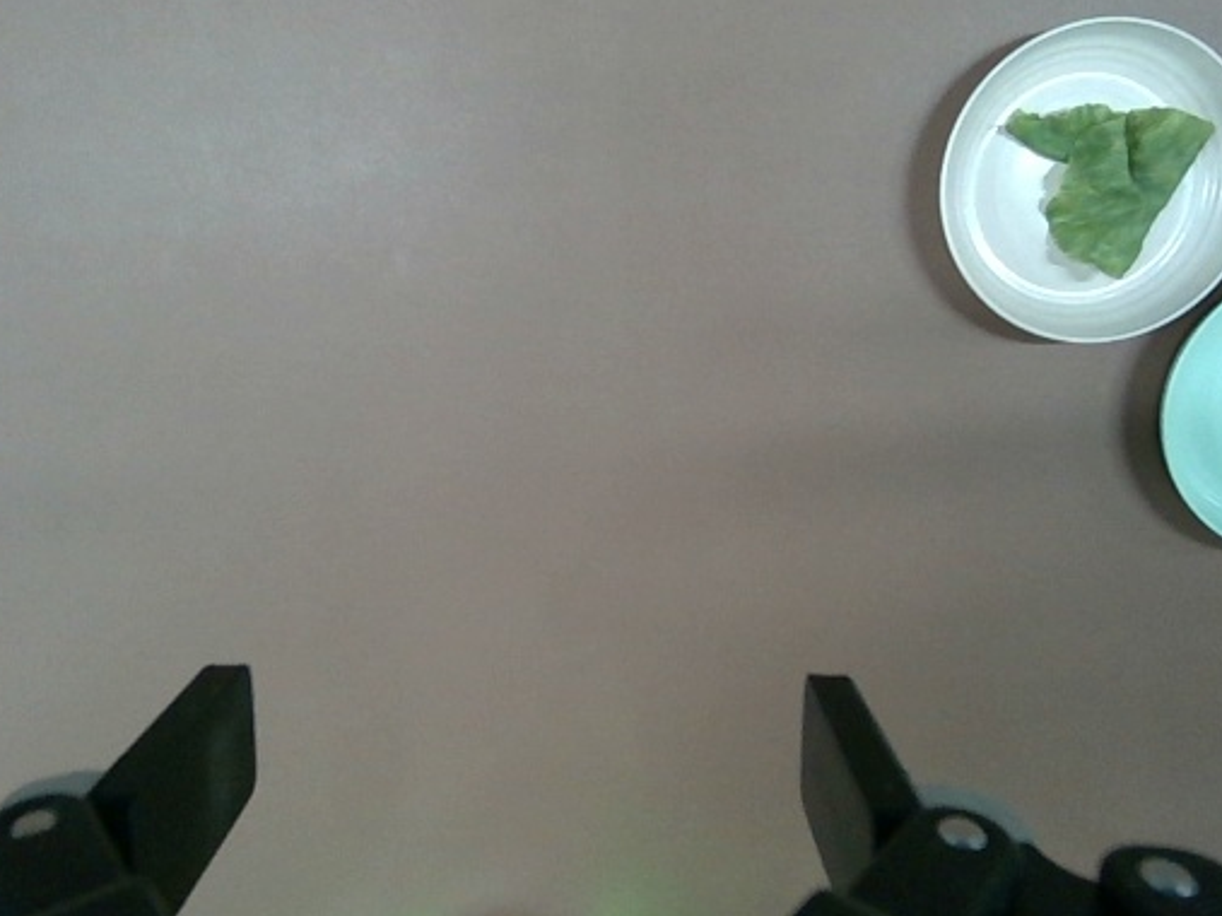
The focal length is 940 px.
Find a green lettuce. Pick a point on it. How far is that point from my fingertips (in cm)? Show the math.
Where the fingertips would meet: at (529, 720), depth ≈ 16.4 cm
Green lettuce: at (1129, 157), depth ≈ 57.6 cm
Forward = object depth − fingertip depth = 57.6 − 16.4 = 41.2 cm
Right of the fingertips ≈ 34.7 cm
Down from the fingertips ≈ -19.2 cm
Distance = √(forward² + right² + down²) = √(41.2² + 34.7² + (-19.2)²) = 57.2 cm
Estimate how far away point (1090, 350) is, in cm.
61.2
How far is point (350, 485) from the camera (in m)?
0.64
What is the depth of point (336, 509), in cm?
64.1
